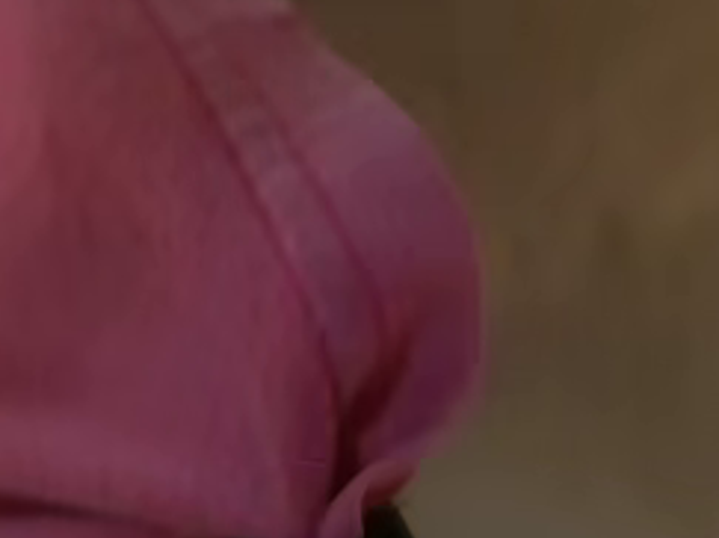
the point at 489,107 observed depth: 397 millimetres
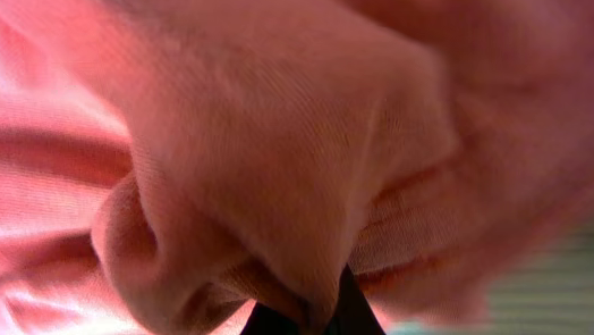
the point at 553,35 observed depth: 80 millimetres
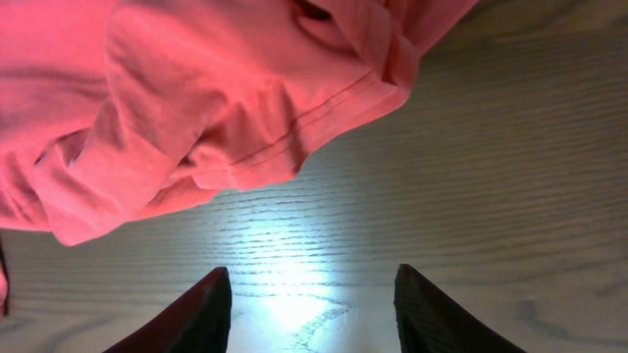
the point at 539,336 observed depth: 236 millimetres
